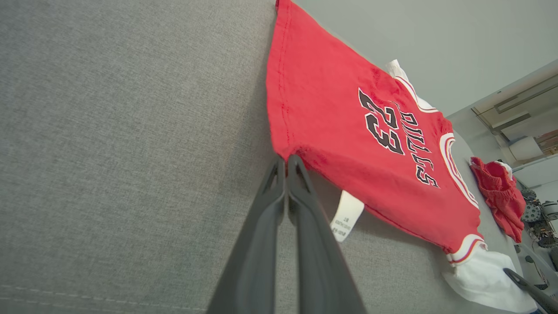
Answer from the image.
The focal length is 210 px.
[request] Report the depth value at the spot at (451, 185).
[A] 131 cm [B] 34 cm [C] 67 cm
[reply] [B] 34 cm
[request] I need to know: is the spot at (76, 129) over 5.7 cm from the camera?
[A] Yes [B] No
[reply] [A] Yes
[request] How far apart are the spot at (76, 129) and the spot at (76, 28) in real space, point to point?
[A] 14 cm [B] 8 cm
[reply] [B] 8 cm
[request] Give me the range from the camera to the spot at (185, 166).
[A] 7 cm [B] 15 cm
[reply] [B] 15 cm
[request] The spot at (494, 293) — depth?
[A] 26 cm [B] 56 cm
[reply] [A] 26 cm
